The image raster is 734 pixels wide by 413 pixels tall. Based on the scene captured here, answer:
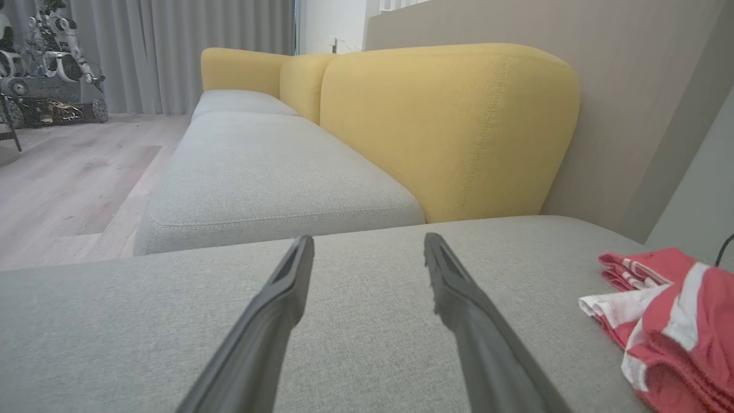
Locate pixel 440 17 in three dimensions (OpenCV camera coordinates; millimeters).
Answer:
(277, -765, 1044)

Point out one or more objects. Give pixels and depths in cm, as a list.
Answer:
- wooden floor [69,171]: 134.1 cm

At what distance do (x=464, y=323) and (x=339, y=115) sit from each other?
3.975ft

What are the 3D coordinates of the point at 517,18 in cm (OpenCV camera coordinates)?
(42.2, -56.3, 76.2)

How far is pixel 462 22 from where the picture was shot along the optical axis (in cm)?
94.8

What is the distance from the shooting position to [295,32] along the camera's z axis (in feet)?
9.962

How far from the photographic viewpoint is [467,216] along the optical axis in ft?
2.056

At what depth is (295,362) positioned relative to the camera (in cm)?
19.7

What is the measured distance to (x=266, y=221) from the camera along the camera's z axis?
0.483 metres

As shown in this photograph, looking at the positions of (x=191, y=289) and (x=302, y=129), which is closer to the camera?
(x=191, y=289)

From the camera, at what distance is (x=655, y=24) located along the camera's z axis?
1.644 ft

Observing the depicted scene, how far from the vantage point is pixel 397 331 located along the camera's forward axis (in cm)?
23.1

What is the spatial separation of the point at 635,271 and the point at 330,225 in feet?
1.446

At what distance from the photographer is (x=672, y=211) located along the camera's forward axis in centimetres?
67.1

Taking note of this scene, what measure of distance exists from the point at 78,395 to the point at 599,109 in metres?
0.900

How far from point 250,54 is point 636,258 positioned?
2804 millimetres

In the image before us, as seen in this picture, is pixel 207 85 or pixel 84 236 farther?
pixel 207 85

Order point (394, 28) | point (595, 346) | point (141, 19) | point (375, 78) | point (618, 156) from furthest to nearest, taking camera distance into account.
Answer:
point (141, 19)
point (394, 28)
point (375, 78)
point (618, 156)
point (595, 346)
